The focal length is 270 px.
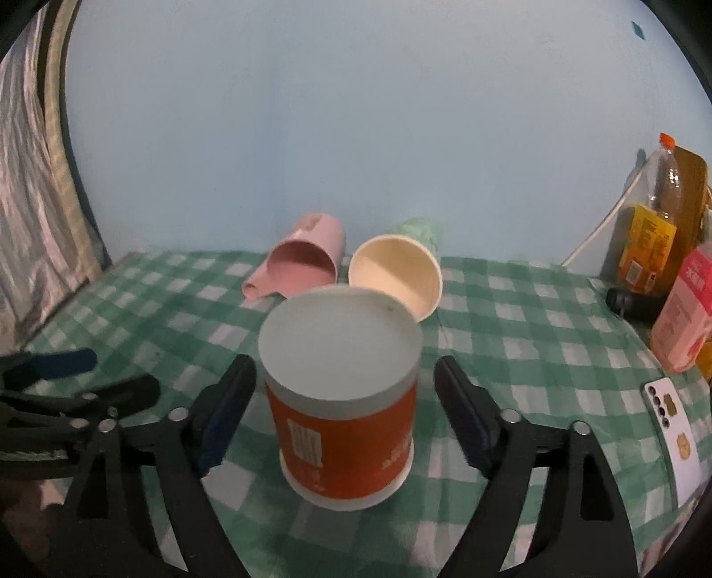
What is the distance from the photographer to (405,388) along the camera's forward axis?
0.266ft

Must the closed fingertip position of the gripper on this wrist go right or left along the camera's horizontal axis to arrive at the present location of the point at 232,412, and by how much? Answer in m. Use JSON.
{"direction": "left", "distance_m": 0.040}

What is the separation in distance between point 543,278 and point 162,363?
462 mm

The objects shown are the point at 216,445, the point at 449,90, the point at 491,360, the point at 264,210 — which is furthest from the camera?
the point at 264,210

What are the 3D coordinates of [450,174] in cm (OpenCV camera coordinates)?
(12.5, -13.8, 29.4)

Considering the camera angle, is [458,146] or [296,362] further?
[458,146]

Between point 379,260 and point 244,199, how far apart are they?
0.219m

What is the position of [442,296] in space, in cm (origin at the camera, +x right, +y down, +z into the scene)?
(10.6, 0.8, 29.0)

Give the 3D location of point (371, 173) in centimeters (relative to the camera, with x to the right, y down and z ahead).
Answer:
(3.0, -14.1, 31.2)

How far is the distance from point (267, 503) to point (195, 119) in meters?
0.439

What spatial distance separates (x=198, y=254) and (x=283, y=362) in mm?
390

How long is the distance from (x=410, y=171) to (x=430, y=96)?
3.88 inches

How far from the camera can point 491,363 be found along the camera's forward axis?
0.682ft

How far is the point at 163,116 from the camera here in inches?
11.42

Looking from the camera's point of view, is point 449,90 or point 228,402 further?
point 449,90

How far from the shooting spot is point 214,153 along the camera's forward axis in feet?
1.053

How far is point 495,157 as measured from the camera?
26.8cm

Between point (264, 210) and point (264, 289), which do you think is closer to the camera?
point (264, 289)

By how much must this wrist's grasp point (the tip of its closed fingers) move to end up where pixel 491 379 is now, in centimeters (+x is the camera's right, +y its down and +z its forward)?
(11.7, 3.6, 6.5)

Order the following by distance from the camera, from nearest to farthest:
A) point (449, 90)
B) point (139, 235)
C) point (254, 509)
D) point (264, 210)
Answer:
point (254, 509), point (449, 90), point (264, 210), point (139, 235)

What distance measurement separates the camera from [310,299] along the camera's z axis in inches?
4.39

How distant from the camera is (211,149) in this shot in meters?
0.318

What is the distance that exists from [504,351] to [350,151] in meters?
0.274

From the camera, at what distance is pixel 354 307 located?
10.7 centimetres

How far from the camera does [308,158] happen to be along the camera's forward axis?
0.312 m

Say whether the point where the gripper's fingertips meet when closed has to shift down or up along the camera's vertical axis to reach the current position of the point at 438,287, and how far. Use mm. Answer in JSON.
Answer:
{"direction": "up", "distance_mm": 38}

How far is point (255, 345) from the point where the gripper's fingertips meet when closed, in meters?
0.136
